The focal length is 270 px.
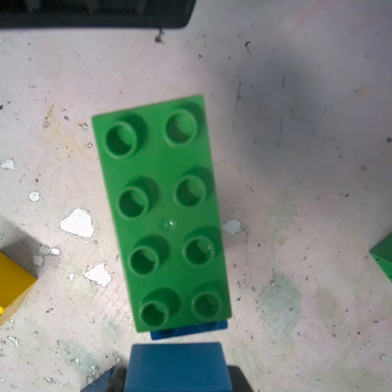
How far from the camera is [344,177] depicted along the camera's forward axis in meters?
0.19

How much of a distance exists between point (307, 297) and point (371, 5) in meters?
0.17

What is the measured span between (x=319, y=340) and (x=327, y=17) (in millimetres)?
194

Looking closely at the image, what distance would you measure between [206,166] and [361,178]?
0.15 meters

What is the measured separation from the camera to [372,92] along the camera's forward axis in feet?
0.60

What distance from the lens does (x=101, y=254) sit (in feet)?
0.59

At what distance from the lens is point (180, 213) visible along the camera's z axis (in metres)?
0.08

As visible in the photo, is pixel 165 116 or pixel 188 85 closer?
pixel 165 116

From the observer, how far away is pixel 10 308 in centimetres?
14.8

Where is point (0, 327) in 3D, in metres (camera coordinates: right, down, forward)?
(-0.140, 0.088, 0.178)

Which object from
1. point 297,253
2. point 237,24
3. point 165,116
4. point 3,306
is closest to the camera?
point 165,116

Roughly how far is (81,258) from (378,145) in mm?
202

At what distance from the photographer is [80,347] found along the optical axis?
0.607ft

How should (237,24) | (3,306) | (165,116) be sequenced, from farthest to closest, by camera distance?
1. (237,24)
2. (3,306)
3. (165,116)

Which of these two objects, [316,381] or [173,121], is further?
[316,381]

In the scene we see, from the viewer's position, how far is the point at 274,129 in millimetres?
180

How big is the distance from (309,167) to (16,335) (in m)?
0.23

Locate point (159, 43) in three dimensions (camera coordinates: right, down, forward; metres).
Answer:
(-0.023, -0.082, 0.167)

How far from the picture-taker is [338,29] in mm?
176

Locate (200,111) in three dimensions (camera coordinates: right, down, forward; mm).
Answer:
(1, -21, 78)

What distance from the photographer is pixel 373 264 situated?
196mm

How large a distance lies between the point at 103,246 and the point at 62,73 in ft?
0.34
